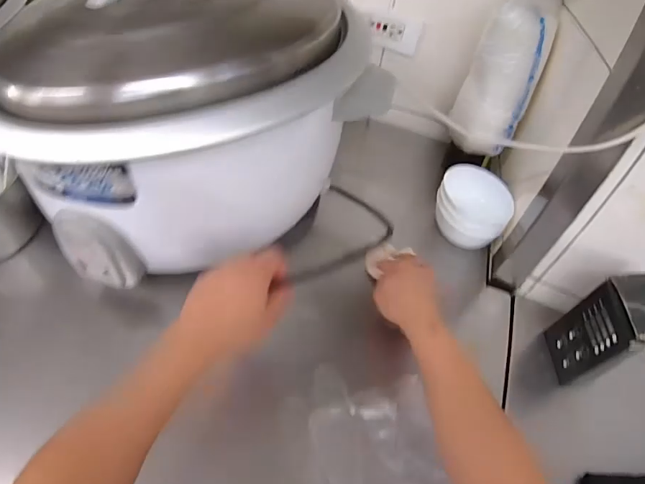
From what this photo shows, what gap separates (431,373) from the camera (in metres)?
0.391

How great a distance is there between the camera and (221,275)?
1.176ft

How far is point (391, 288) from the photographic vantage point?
48.3cm

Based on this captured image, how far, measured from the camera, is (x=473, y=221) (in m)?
0.586

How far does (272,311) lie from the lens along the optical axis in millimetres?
366

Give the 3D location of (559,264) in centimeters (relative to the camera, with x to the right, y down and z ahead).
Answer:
(32.5, 1.7, 54.3)

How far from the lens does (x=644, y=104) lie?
0.333 meters

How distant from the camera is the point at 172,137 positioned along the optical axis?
1.050ft

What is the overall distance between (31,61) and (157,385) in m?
0.330

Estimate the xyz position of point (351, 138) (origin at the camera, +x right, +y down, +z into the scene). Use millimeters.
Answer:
(56, -195, 819)

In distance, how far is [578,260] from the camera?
52.4 cm

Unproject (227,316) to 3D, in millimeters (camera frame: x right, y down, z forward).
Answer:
(-72, 56, 326)

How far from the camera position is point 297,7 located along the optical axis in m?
0.398
